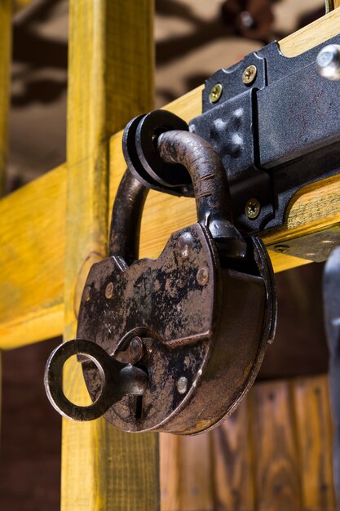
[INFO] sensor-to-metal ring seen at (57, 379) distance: 442 mm
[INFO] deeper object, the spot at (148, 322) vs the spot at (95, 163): the spot at (95, 163)
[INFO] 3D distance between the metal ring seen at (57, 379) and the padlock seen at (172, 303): 54 mm
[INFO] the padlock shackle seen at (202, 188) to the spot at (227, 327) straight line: 64 mm
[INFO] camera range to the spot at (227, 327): 426 mm
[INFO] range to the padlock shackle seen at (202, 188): 458 mm
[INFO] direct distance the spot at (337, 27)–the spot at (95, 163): 182 mm
